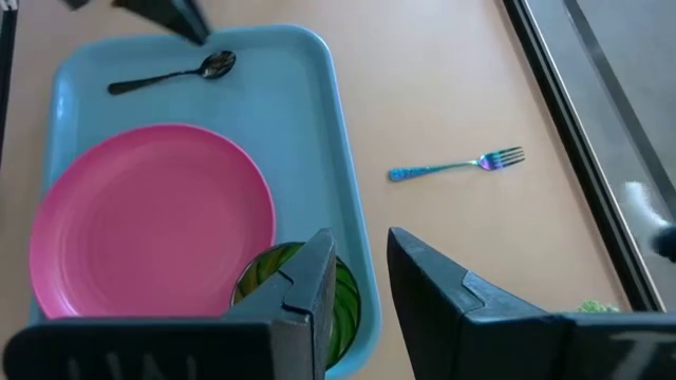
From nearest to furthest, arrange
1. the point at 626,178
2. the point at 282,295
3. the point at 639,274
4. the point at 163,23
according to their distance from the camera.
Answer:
the point at 282,295 < the point at 163,23 < the point at 639,274 < the point at 626,178

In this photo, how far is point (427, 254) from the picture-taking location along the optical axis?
0.277 feet

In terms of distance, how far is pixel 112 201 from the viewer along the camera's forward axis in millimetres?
394

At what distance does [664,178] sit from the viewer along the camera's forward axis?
155.4cm

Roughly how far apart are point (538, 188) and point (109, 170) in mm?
538

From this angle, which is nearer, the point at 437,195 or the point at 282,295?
the point at 282,295

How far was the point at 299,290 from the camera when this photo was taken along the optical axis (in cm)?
6.6

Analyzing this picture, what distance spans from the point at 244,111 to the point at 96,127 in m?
0.18

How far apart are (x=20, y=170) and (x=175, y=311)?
0.26 meters

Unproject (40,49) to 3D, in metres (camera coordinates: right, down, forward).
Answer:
(-0.403, -0.193, 0.465)

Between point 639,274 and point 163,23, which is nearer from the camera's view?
point 163,23

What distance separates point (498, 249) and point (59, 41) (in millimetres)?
649

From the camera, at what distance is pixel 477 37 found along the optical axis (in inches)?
20.93

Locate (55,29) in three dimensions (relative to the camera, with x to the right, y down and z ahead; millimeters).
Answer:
(-393, -226, 478)

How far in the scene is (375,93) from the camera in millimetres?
483

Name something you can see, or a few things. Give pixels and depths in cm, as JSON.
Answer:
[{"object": "spoon", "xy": [173, 72], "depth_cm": 46.0}]

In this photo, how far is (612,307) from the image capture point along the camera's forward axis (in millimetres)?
410

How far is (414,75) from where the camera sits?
0.50m
